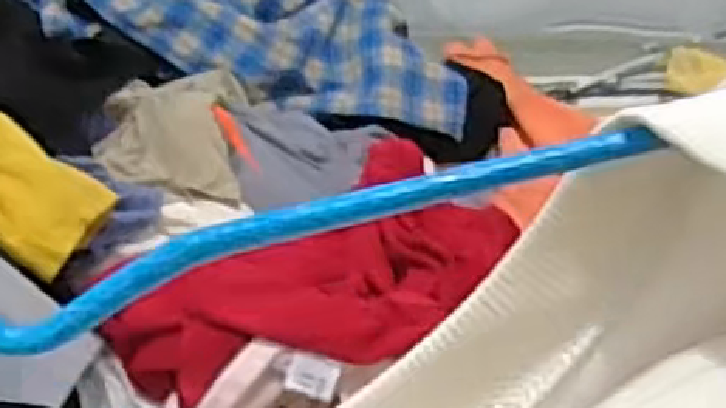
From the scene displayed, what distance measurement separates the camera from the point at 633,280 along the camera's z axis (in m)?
0.229

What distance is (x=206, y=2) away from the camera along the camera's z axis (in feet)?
3.998

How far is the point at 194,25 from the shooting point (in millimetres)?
1206

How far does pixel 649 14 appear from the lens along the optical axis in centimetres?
161.2

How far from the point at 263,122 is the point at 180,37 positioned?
10.25 inches

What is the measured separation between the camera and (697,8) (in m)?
1.614

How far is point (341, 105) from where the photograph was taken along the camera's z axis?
3.846ft

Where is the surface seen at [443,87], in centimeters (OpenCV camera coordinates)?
(8.9, -12.9, 121.6)

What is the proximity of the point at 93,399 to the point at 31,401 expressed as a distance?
0.221 feet

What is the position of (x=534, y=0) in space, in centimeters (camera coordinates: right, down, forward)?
(24.9, -29.4, 158.4)

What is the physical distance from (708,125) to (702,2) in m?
1.511

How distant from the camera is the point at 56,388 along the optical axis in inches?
25.43

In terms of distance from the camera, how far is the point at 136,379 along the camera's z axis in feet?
2.360

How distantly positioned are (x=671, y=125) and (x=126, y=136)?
742 millimetres

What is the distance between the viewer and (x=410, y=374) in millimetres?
237

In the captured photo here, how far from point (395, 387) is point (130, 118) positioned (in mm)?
722

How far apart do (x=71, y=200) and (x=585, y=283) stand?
52.8 cm

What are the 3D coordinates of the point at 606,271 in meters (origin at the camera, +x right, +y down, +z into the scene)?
(0.051, 0.014, 0.229)
